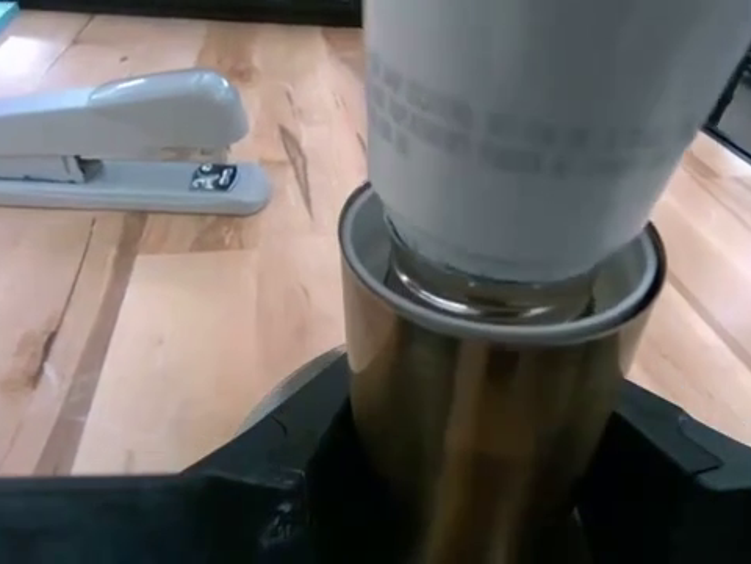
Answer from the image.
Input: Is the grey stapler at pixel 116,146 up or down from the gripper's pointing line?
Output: up
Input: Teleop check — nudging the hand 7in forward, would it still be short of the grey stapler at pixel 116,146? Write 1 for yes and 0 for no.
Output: 0
